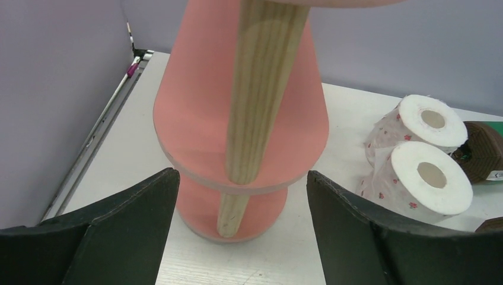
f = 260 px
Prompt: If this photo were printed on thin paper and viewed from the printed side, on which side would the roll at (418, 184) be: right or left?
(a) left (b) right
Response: b

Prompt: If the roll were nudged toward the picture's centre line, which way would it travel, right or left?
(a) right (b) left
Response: b

